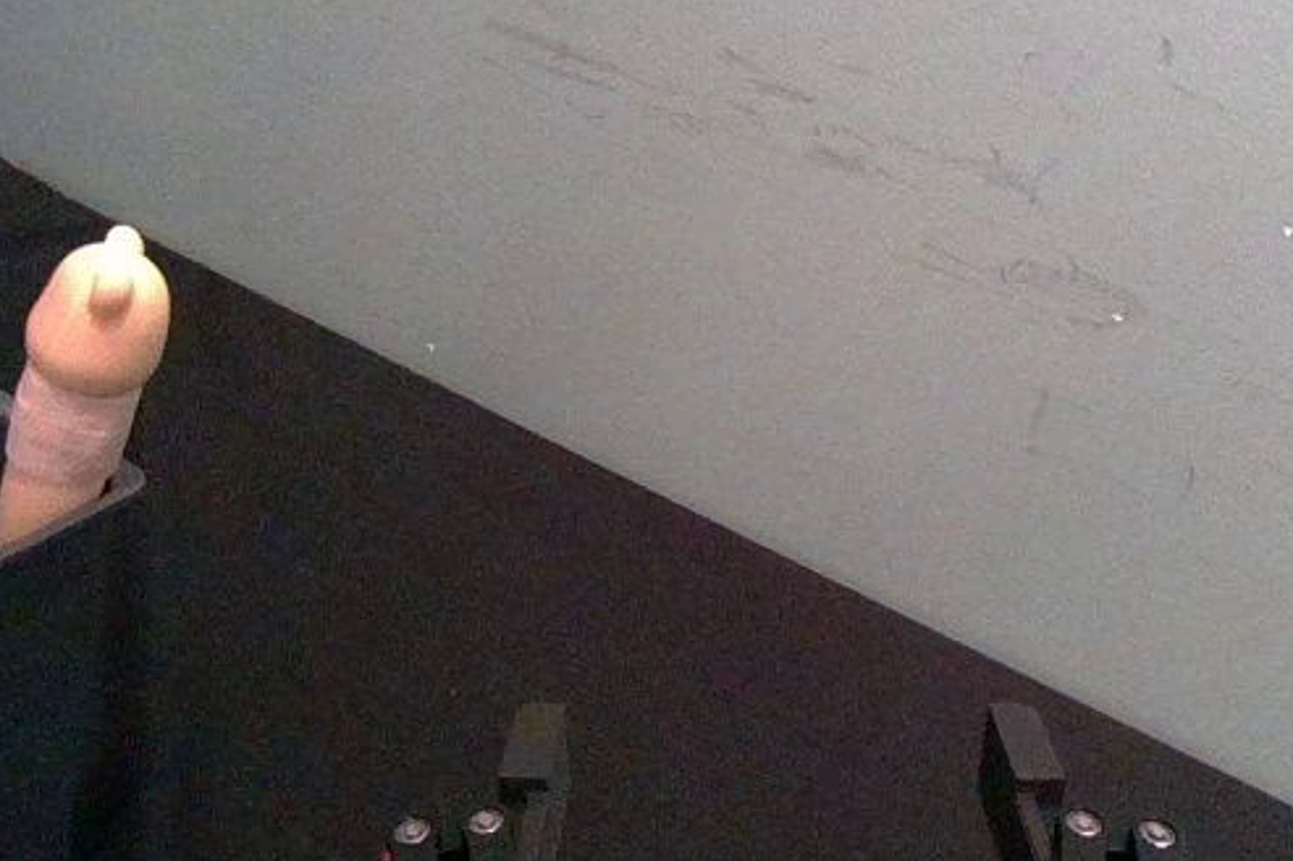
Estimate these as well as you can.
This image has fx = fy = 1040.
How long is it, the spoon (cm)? Looks like 4.4 cm.
